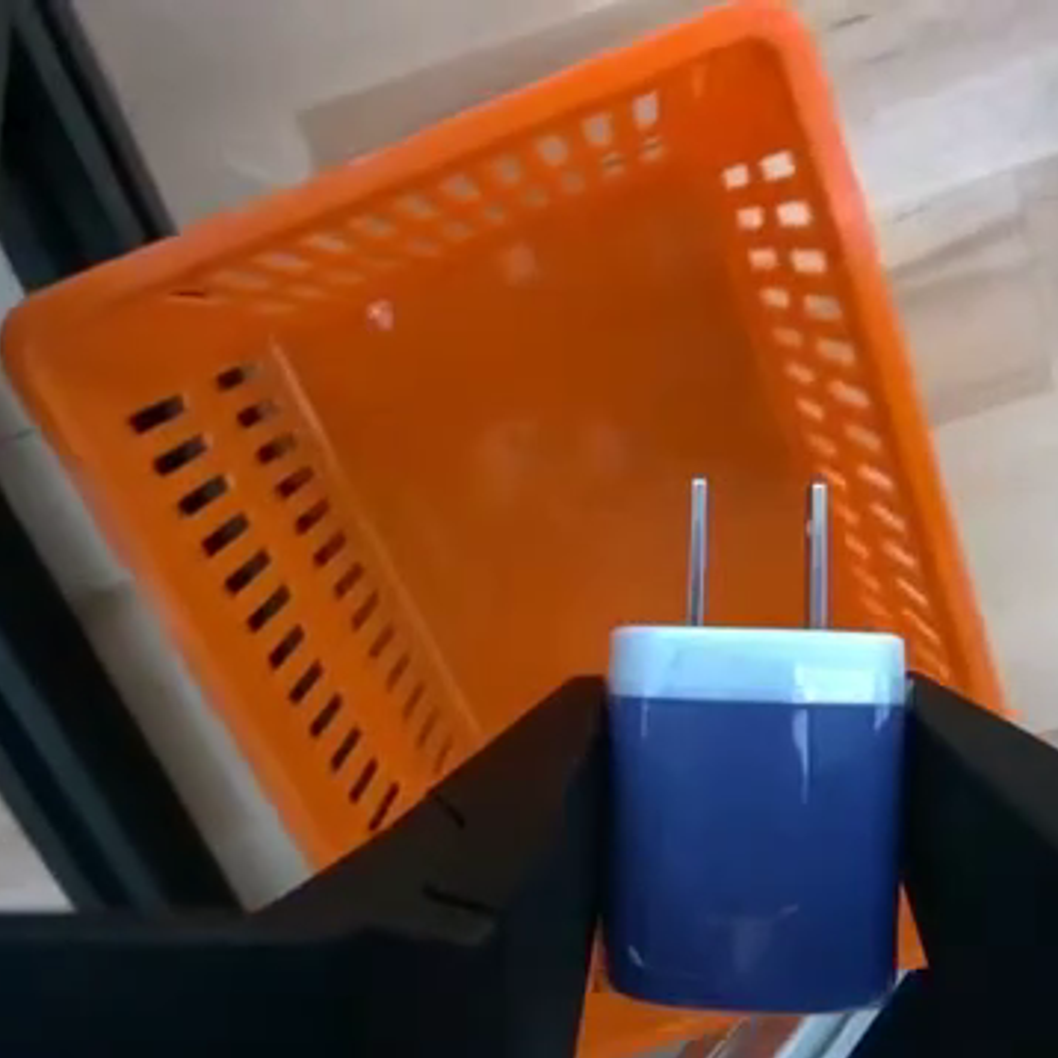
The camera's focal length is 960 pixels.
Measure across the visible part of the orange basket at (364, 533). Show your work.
Actual span ≈ 10.7 cm
Opposite edges: (146, 593), (905, 346)
Span in pixels = √((905 - 146)² + (593 - 346)²) = 798 px
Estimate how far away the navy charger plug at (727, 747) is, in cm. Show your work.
Actual span ≈ 2.6 cm
Opposite edges: (613, 747), (902, 747)
Span in pixels = 902 - 613 = 289 px
Distance from the camera = focal length · actual span / span in pixels = 960 · 2.6 / 289 = 8.6 cm
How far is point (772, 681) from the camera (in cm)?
8.2
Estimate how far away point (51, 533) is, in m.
0.187
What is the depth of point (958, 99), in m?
0.169
